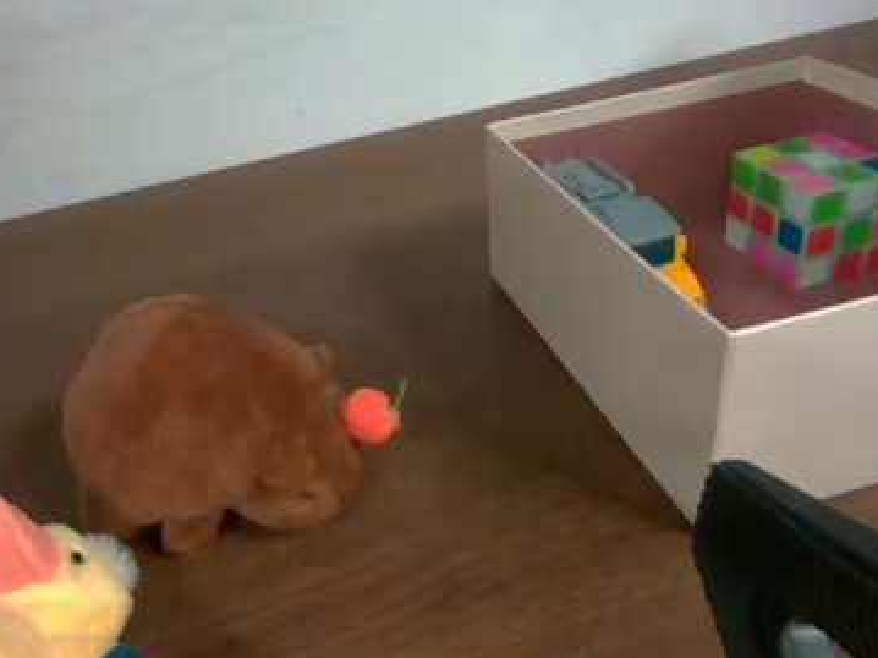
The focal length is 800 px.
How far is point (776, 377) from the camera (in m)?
0.251
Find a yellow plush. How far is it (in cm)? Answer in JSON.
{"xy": [45, 615], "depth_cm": 24.0}
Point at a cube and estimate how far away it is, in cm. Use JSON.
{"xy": [818, 189], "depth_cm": 37.8}
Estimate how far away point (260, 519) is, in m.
0.297
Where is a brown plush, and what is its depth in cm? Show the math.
Pixel: (204, 399)
Edges: (66, 445), (342, 391)
Size in pixels = sqrt((342 - 66)^2 + (445 - 391)^2) = 281 px
Physical size: about 10.6 cm
Depth = focal length * physical size / size in pixels = 800 * 10.6 / 281 = 30.2 cm
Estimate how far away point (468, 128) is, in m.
0.637
